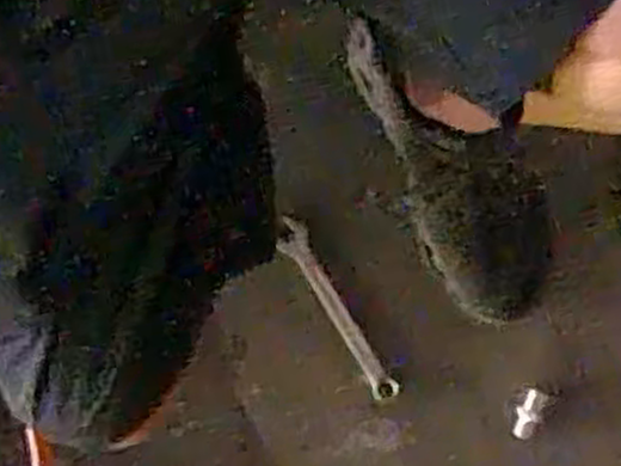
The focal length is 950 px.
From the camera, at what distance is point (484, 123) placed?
0.658m

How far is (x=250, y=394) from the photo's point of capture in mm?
770

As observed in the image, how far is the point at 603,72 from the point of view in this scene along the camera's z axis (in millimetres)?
399

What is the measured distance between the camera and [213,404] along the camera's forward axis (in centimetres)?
76.3

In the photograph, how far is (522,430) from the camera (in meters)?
0.744

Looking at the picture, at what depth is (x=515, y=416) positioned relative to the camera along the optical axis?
29.53 inches

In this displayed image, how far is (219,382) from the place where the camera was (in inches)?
30.17

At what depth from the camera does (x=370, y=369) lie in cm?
75.7
